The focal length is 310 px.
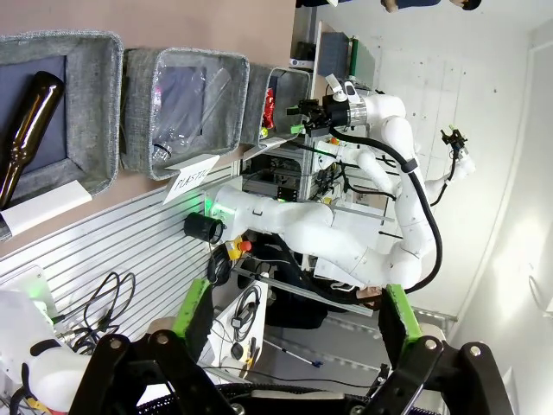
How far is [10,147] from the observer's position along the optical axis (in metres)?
0.292

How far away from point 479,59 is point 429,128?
3.465ft

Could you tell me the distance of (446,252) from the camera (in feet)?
11.766

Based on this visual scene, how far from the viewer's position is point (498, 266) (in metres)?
3.008

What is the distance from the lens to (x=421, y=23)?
285.3 centimetres

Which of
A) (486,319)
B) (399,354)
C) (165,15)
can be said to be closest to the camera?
(399,354)

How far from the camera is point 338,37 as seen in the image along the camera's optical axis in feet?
5.918

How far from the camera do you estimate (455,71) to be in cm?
289.2

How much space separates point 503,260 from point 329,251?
3.176 meters

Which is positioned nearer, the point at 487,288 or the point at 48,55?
the point at 48,55

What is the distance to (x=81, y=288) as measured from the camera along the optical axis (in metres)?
0.617

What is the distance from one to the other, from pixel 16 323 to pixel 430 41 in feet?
12.984

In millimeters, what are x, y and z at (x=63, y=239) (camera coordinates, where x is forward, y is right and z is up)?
(551, -447, -57)

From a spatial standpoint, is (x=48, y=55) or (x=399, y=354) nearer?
(x=399, y=354)

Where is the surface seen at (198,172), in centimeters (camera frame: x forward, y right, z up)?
(62.2, -15.9, 8.1)

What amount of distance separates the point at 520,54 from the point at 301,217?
354.6 centimetres

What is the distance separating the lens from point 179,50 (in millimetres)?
436

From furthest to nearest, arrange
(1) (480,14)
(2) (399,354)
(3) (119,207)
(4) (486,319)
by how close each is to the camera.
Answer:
1. (4) (486,319)
2. (1) (480,14)
3. (3) (119,207)
4. (2) (399,354)

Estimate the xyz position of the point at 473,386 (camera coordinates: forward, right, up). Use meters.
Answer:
(0.076, 0.064, -0.056)

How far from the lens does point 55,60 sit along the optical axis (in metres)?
0.327

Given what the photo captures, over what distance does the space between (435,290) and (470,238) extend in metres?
0.884

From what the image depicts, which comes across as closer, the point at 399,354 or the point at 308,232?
the point at 399,354

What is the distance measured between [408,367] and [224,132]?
2.256 ft
